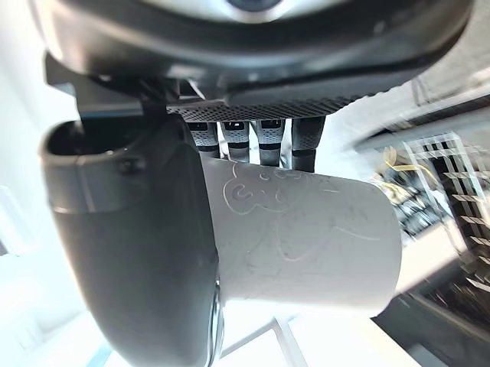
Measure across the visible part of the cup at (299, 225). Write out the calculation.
Physical size ≈ 5.4 cm
Edge pixels: (287, 310), (307, 173)
Apparent size = √((307 − 287)² + (310 − 173)²) = 138 px
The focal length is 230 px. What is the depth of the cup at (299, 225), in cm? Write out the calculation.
Depth = focal length × physical size ÷ apparent size = 230 × 5.4 ÷ 138 = 9.0 cm
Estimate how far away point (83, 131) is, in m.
0.05
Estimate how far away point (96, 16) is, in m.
0.04
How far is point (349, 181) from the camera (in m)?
0.10
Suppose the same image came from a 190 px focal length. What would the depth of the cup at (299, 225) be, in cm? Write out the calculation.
Depth = focal length × physical size ÷ apparent size = 190 × 5.4 ÷ 138 = 7.4 cm
